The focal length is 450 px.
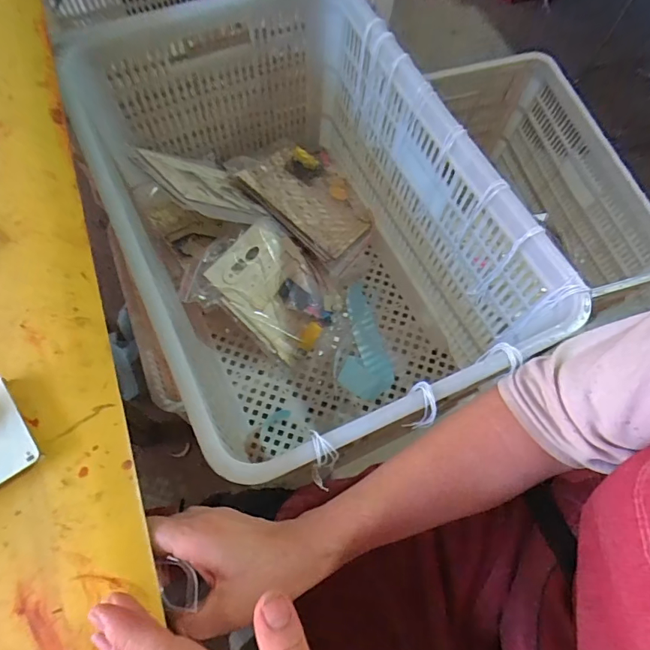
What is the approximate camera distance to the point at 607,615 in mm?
263

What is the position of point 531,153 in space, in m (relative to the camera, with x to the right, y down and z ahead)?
(0.524, -0.431, 1.190)

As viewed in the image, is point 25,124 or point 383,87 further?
point 383,87

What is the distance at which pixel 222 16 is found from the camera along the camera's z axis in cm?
69.4

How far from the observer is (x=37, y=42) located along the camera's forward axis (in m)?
0.487

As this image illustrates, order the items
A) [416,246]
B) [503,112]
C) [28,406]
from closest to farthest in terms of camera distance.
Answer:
[28,406], [416,246], [503,112]

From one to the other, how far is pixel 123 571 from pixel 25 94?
1.478ft

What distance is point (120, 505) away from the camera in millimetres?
304

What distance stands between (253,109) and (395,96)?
0.318m

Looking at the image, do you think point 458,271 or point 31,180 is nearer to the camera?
point 31,180

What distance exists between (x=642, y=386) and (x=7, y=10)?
2.242 feet

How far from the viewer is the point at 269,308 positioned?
74.5 centimetres

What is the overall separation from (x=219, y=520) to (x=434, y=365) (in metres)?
0.527

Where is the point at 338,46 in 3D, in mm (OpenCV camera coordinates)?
(20, -444, 754)

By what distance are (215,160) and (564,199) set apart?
0.792 meters

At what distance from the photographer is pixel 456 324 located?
71.9cm

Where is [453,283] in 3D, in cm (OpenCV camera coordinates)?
(19.1, -6.0, 68.3)

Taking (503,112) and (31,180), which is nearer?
(31,180)

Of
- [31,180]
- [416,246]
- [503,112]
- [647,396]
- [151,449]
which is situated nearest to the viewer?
[647,396]

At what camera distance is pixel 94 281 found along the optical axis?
0.381m

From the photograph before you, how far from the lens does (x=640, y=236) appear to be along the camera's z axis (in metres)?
0.966

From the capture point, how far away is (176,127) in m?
0.780

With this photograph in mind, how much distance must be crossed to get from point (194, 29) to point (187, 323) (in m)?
0.458
